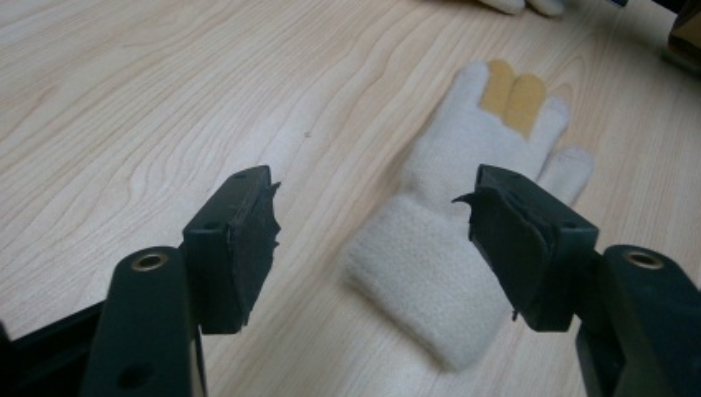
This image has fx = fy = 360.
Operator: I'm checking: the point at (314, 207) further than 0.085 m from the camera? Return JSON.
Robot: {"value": true}
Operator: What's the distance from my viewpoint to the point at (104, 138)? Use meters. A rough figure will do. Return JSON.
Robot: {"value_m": 0.18}
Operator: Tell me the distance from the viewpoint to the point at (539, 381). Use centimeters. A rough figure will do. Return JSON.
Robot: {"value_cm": 17}
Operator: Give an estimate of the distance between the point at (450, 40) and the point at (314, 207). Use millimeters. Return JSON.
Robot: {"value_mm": 173}
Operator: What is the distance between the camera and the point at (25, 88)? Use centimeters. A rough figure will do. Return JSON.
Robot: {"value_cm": 19}
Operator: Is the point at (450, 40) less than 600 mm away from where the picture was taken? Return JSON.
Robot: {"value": true}
